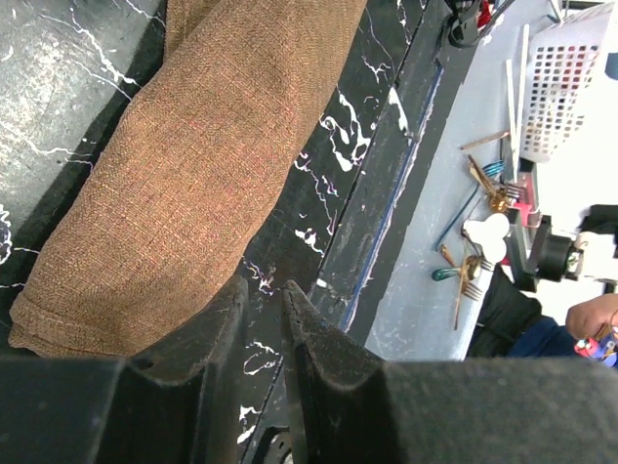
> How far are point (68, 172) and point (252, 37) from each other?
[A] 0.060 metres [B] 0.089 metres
B
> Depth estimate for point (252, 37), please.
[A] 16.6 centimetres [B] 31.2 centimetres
A
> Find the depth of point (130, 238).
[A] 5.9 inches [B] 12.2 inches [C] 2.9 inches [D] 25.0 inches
A
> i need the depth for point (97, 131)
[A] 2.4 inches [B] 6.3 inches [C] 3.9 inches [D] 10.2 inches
B
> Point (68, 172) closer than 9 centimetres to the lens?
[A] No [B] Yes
A
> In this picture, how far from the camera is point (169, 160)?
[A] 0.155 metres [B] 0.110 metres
A
